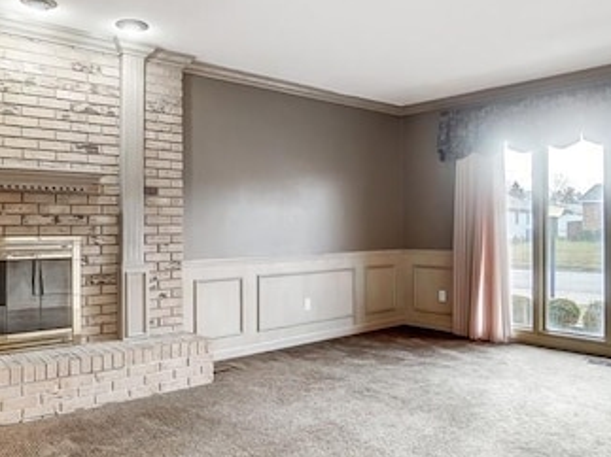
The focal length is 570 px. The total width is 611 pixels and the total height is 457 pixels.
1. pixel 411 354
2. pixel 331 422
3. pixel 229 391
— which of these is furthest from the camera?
pixel 411 354

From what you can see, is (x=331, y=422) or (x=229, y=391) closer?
(x=331, y=422)

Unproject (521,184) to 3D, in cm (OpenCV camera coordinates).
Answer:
(210, -44, 569)

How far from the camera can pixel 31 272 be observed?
3742mm

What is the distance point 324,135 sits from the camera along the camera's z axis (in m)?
5.75

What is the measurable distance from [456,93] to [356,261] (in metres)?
2.00

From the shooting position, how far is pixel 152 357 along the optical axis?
3.95 m

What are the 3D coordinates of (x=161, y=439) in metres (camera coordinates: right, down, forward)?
(-0.79, 1.15, 3.11)

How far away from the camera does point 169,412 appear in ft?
11.6

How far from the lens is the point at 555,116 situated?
5.26 m

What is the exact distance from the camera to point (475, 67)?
192 inches

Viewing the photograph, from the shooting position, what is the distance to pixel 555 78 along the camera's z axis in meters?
5.24

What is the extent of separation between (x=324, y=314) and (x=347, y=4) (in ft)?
10.4

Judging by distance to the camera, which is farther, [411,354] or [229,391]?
[411,354]

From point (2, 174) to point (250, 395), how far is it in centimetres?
214

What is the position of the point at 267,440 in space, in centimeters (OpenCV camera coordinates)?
(-21, 115, 309)

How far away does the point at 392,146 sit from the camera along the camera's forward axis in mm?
6485

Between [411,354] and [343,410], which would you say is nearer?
[343,410]

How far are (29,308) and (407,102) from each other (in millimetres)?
4308

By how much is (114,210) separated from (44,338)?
1.00 meters

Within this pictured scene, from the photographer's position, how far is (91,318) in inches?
158

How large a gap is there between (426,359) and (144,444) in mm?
2653

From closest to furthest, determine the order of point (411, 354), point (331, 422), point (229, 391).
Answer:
point (331, 422) < point (229, 391) < point (411, 354)
